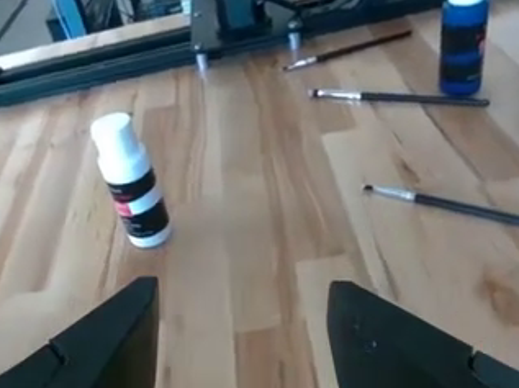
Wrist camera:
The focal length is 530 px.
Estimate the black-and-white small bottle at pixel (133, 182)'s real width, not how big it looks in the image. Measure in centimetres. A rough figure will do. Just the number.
3
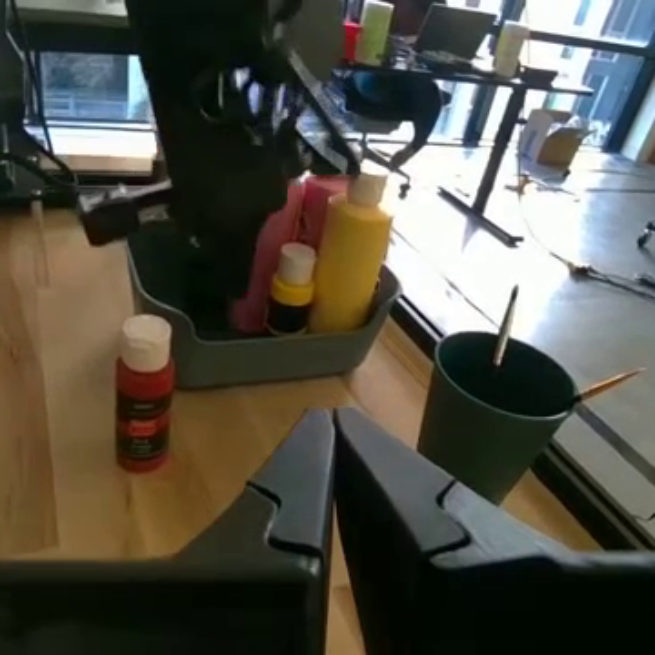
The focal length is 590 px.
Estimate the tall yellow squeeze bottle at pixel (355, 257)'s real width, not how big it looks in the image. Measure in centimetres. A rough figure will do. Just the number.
5
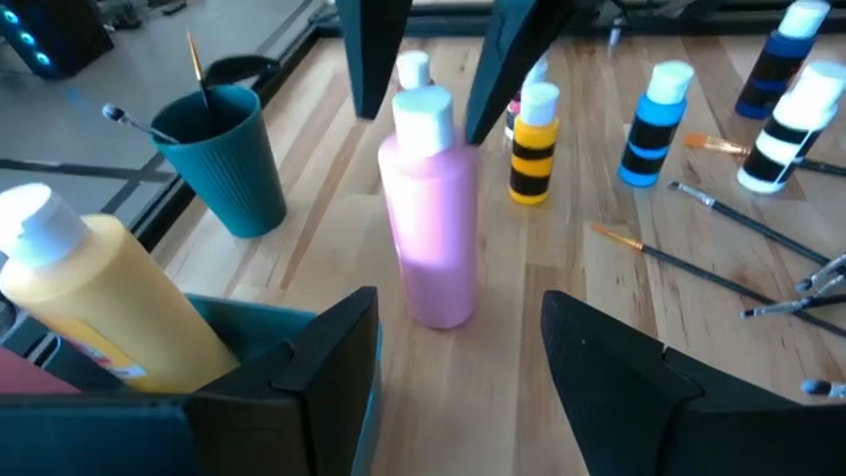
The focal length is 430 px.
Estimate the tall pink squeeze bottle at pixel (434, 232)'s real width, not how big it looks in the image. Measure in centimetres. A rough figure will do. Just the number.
5
